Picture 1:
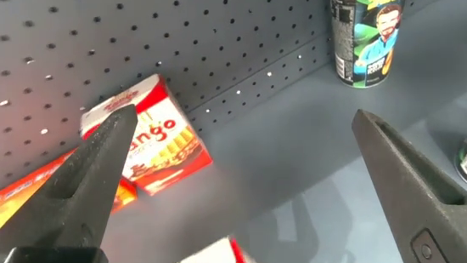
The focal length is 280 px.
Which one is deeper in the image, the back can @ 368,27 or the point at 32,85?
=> The back can @ 368,27.
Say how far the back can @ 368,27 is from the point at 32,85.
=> Around 36.9 centimeters.
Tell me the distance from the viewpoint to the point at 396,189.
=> Around 9.3 centimeters.
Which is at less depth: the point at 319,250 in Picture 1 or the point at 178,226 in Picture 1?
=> The point at 319,250 in Picture 1.
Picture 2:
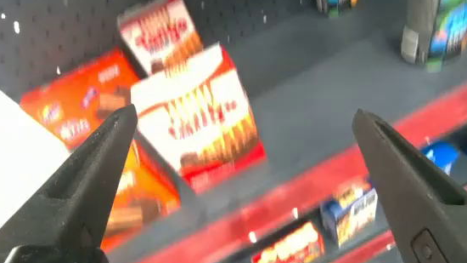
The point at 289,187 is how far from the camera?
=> Around 31.5 centimeters.
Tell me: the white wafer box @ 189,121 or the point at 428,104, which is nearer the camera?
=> The white wafer box @ 189,121.
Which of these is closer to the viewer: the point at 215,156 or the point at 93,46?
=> The point at 215,156.
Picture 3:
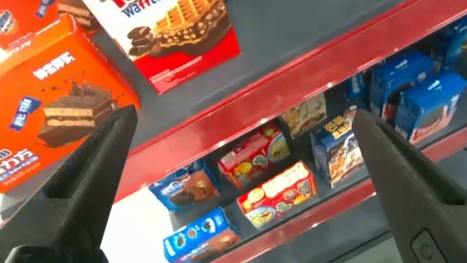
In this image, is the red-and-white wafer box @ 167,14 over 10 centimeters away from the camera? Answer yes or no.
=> Yes.
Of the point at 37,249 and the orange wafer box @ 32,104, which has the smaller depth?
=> The point at 37,249.
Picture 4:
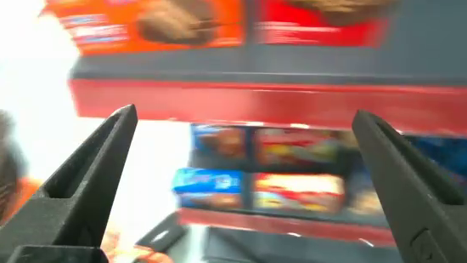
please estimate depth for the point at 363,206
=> Around 55.5 centimeters.
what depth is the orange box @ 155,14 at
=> Around 23.8 centimeters.
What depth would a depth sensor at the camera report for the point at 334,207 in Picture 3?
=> Around 62.0 centimeters.
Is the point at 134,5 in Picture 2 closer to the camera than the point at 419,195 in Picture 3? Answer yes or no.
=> No.
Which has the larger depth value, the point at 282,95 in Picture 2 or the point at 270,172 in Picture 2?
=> The point at 282,95 in Picture 2.
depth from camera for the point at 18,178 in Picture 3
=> Around 28.0 centimeters.
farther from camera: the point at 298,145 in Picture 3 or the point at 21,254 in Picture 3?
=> The point at 298,145 in Picture 3.
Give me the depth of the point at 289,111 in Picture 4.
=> Around 25.2 centimeters.
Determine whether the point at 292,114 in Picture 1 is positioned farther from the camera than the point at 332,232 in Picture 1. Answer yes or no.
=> Yes.
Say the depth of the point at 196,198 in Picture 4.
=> Around 60.0 centimeters.
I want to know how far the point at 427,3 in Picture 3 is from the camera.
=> Around 26.8 centimeters.
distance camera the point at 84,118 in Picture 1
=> Around 30.1 centimeters.
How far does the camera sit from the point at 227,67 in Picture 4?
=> Around 25.6 centimeters.
